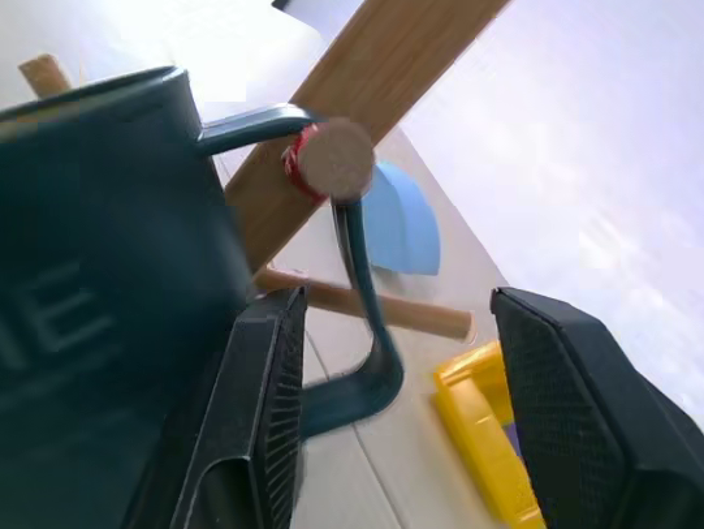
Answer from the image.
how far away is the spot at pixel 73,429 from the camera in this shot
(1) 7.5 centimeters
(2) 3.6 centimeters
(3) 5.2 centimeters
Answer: 1
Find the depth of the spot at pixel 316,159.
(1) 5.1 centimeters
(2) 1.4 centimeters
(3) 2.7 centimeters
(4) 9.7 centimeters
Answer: 4
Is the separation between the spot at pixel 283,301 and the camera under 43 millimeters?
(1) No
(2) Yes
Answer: 1
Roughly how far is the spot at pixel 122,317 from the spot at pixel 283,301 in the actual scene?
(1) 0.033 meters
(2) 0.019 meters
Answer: 1
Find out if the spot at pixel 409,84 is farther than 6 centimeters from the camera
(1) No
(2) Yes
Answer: 2
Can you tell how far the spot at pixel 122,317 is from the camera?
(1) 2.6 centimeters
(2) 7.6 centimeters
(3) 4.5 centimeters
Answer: 2
